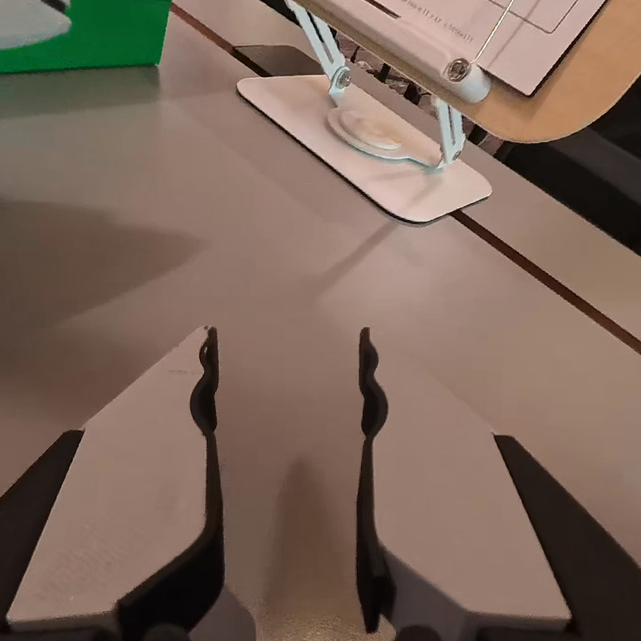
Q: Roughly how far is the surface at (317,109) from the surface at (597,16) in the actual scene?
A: 25.3 centimetres.
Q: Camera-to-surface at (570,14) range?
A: 29.0 centimetres.
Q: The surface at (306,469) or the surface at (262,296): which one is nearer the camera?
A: The surface at (306,469).
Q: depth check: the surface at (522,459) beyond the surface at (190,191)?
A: No.
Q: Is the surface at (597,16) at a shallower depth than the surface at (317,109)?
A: Yes.
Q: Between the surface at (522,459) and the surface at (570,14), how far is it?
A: 29.0 centimetres.
